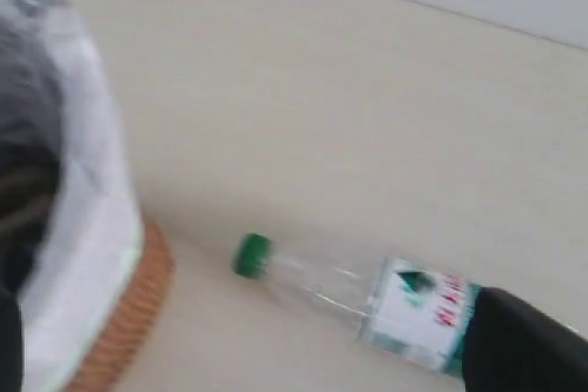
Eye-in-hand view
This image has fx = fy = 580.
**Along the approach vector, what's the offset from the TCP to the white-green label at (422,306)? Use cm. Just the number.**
21.3

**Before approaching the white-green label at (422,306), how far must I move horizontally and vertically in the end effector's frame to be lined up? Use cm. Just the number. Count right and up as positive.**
(11.4, -13.3)

